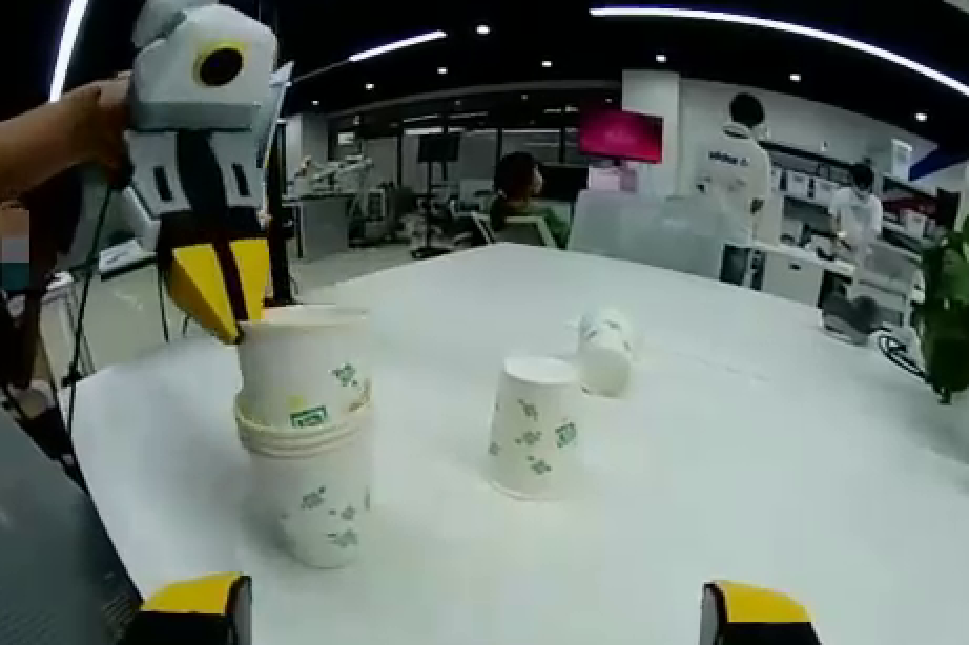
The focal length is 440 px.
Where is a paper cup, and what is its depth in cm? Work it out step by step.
Pixel: (534, 431)
Endpoints: (493, 426), (577, 428)
Size in the image = sqrt((577 - 493)^2 + (428 - 426)^2) = 84 px
Physical size: about 5.5 cm
Distance = focal length * physical size / size in the image = 440 * 5.5 / 84 = 28.8 cm
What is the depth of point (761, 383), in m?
0.464
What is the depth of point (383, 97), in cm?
527.9
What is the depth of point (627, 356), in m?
0.407
